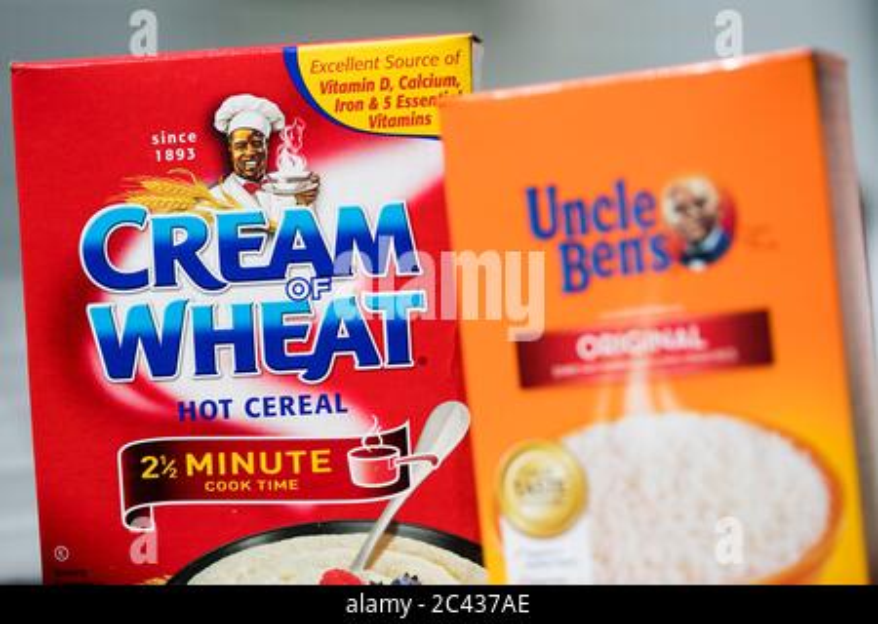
How wide does the red cereal box at column 242, row 316 measure in inches? Leave out the unit. Answer: 5.4
